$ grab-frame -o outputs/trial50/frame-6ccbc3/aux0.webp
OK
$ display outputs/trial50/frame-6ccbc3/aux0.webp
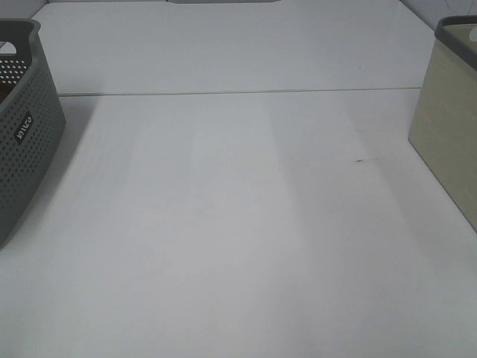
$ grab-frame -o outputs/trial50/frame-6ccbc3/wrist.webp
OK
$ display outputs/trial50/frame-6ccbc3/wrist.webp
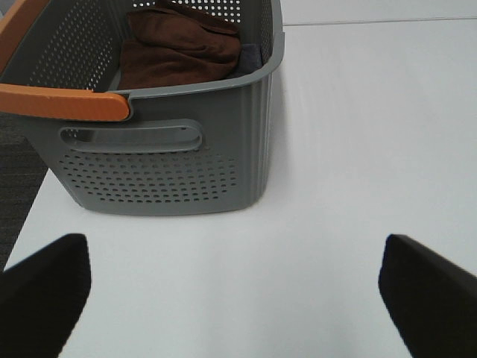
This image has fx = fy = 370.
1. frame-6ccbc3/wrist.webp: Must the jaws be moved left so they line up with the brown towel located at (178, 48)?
Yes
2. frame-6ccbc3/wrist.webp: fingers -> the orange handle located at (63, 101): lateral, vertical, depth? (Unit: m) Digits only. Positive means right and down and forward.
[-0.120, -0.020, +0.159]
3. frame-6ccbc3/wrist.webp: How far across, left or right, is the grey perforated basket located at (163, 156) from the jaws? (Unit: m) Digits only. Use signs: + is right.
-0.061
